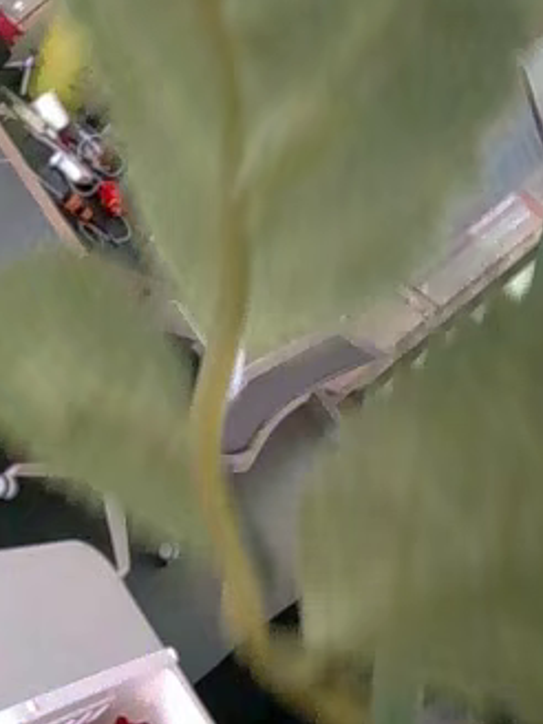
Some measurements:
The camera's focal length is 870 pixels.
(1) Which has the larger distance to the camera, the point at (259, 517) or the point at (80, 120)?
Solution: That's the point at (259, 517).
(2) What depth does the camera see the point at (67, 71) at (meters)?
Solution: I'd estimate 2.25 m.
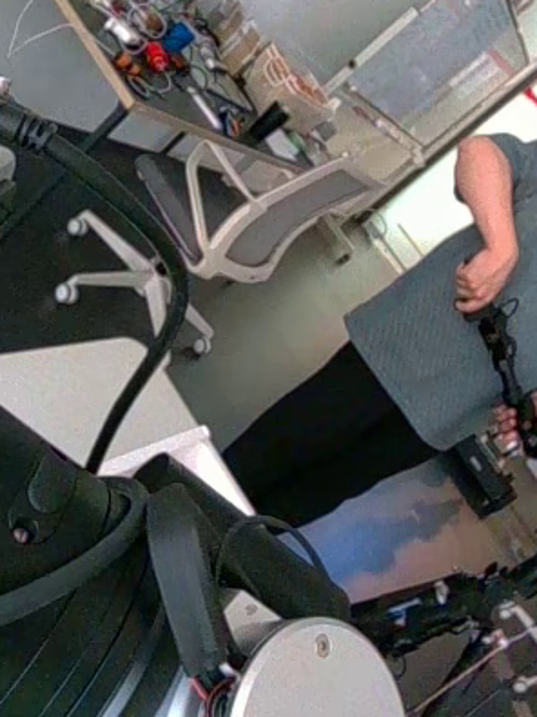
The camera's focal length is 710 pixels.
(3) Which has the larger distance to the camera, the cluttered desk near (149, 46) or the point at (530, 15)?
Solution: That's the point at (530, 15).
(4) What depth does the camera see the swivel chair near (240, 220) at (meters)?
Solution: I'd estimate 2.12 m.
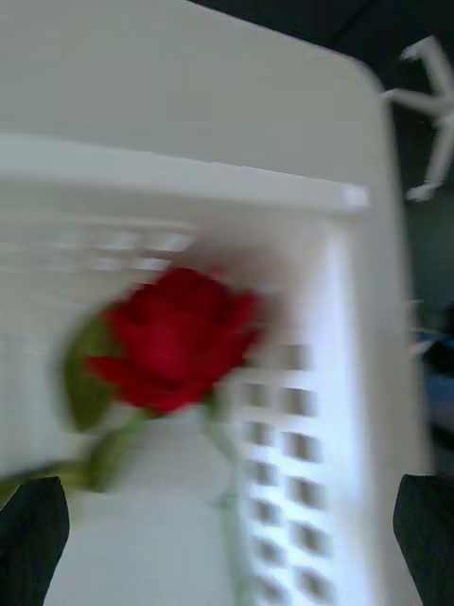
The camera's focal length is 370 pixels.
(5) Which has the larger distance to the camera, the point at (344, 116) or the red flower near (175, 336)?
Solution: That's the point at (344, 116).
(6) What depth does the camera see the point at (128, 281) at (meters)?
Solution: I'd estimate 0.23 m.
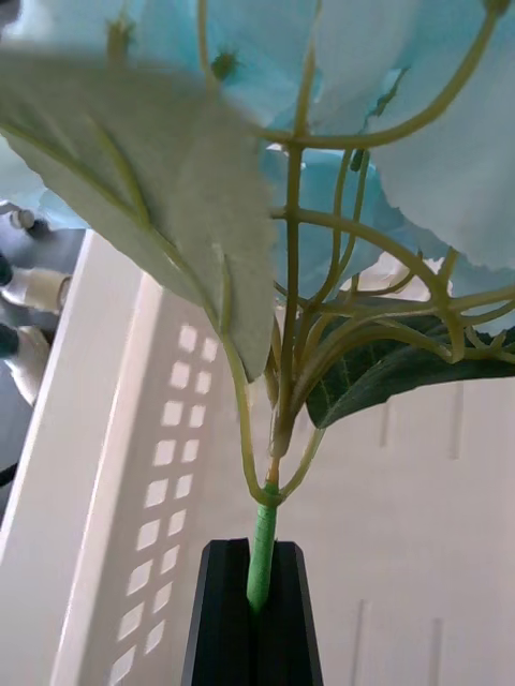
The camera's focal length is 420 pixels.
(7) Which has the larger distance to the camera, the point at (413, 465) or the point at (41, 549)?
Solution: That's the point at (41, 549).
(8) What depth does the camera see the point at (185, 590) at (meters)?
Solution: I'd estimate 0.30 m.
